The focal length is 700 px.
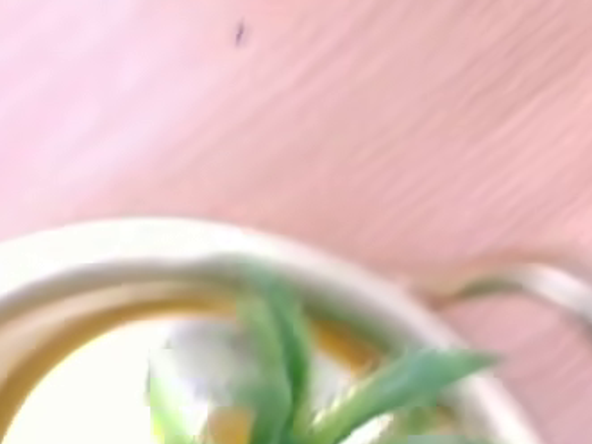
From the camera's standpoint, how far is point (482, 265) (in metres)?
0.161

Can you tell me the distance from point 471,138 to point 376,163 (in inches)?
0.88

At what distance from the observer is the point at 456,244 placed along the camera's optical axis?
16.0cm

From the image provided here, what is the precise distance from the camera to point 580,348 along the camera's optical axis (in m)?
0.160

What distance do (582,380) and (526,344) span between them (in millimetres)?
17

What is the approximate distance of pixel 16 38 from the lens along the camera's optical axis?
0.160 metres

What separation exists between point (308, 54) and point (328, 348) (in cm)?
6.8

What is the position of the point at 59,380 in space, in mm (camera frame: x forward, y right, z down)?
(166, -56, 38)

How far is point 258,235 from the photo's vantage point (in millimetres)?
161

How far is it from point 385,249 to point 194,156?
0.158 feet

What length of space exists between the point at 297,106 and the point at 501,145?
47 mm

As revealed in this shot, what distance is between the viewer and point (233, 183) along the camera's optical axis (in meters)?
0.161

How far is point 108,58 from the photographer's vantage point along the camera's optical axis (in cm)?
16.0

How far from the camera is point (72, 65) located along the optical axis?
0.525 feet

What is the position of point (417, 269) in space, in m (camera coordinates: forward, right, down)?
(0.161, 0.029, 0.011)

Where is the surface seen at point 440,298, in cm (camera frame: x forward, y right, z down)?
(16.1, 3.4, 1.8)

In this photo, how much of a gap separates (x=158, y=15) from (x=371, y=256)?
0.071 meters

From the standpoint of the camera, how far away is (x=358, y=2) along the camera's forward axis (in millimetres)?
157
